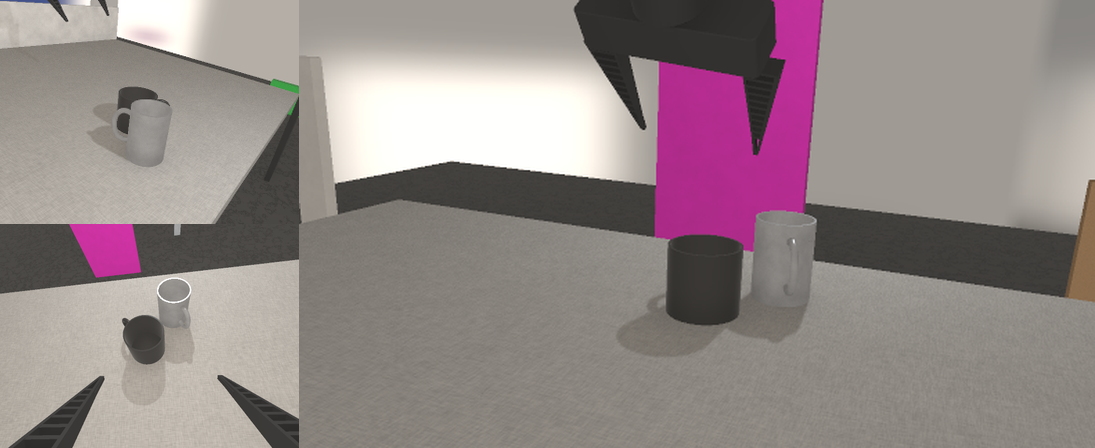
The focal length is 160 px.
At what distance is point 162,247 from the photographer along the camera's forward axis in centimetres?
200.2

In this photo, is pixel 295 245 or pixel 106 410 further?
pixel 295 245

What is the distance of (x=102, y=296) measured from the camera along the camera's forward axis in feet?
1.725

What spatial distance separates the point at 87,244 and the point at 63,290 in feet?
4.026

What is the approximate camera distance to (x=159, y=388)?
368 mm

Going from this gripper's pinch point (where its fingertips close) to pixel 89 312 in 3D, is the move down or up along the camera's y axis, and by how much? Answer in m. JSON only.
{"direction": "up", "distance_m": 0.112}

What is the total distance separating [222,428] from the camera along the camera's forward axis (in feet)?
1.046

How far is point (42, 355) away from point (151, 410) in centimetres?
33.6

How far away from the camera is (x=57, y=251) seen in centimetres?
221.1

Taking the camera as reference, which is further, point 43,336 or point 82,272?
point 82,272

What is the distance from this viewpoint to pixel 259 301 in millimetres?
453

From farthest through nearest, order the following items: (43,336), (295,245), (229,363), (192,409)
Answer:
(295,245)
(43,336)
(229,363)
(192,409)

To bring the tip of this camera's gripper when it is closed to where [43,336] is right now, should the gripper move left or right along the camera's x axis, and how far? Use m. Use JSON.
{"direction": "left", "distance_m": 0.327}

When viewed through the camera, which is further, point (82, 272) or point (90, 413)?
point (82, 272)

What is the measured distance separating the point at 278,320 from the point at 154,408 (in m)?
0.392

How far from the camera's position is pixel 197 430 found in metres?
0.321

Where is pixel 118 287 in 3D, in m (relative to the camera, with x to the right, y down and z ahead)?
(-0.106, -0.163, 0.537)

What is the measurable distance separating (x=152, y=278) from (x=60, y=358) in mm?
376

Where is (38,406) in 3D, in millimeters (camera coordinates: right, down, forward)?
(-263, 168, 377)

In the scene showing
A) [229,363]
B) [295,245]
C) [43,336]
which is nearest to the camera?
[229,363]

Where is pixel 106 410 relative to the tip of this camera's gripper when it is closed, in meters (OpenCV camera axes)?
(-0.107, 0.127, 0.204)

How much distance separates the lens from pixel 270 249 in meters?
1.783

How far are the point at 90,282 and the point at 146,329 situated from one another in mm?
1679

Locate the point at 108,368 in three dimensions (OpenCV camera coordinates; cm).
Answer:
(-10.5, 8.1, 40.5)

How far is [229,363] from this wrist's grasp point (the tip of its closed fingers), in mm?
289

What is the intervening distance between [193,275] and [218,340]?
0.804 ft

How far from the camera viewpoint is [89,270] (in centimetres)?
194.0
